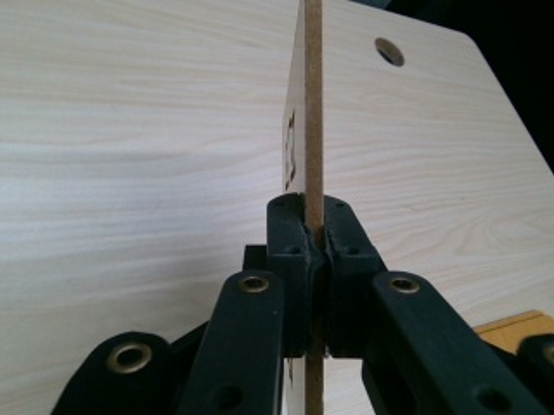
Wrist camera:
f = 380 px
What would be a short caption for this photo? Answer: Gripper holding a thin board edge-on
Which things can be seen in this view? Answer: A black two-fingered gripper, a thin board, a pale wood-grain table with a round hole, and part of an orange-brown object at the lower right.
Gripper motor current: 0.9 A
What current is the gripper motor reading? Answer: 0.9 A
What's the depth of the board at <310, 104> in this frame? (Unit: cm) Answer: 9.1
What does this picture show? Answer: A black robot gripper is pinching a thin brown-edged board upright above a pale wood-grain tabletop.
how far apart the table at <80, 147> and pixel <553, 346>
(Unit: cm) Answer: 26.5
